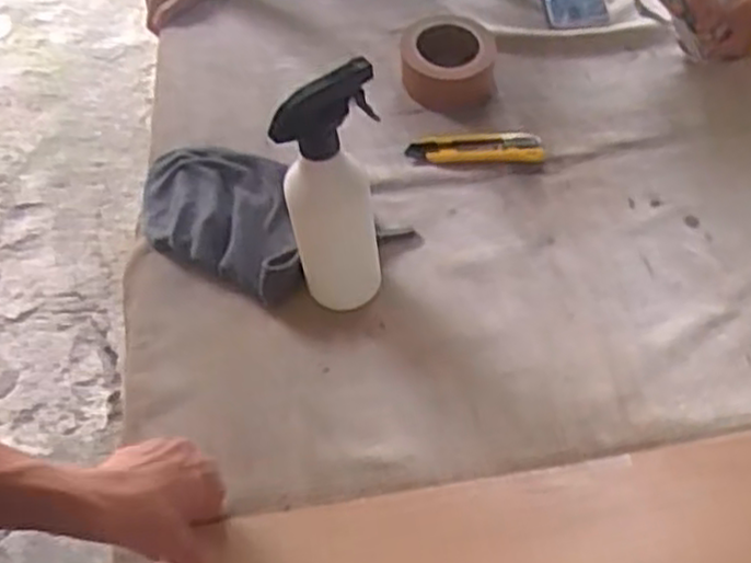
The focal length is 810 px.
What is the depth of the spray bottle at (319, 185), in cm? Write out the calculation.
Edge pixels: (330, 70), (338, 312)
Real span across the line of sight ~ 20.0 cm
Span in pixels = sqrt((338 - 330)**2 + (312 - 70)**2) = 242 px
Depth = focal length * real span / span in pixels = 810 * 20.0 / 242 = 66.9 cm
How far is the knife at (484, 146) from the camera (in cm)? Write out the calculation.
Edge pixels: (405, 148), (544, 148)
Real span across the line of sight ~ 14.8 cm
Span in pixels = 544 - 405 = 139 px
Depth = focal length * real span / span in pixels = 810 * 14.8 / 139 = 86.2 cm
